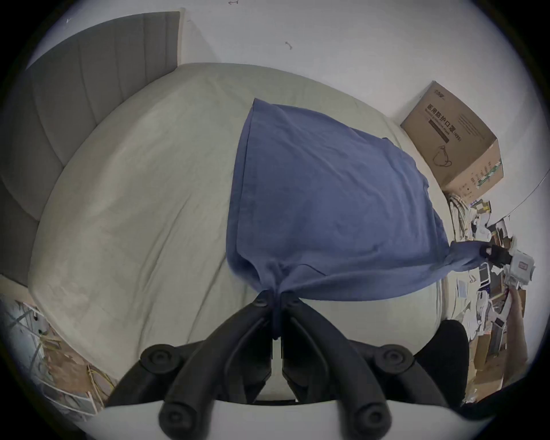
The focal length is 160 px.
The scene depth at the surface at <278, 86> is 470mm.
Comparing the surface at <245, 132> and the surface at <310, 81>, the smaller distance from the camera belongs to the surface at <245, 132>.
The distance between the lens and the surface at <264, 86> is 442mm.
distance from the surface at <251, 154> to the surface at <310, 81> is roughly 747mm
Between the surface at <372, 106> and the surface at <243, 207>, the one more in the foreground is the surface at <243, 207>.
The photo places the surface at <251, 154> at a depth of 266mm.
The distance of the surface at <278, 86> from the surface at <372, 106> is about 711mm.
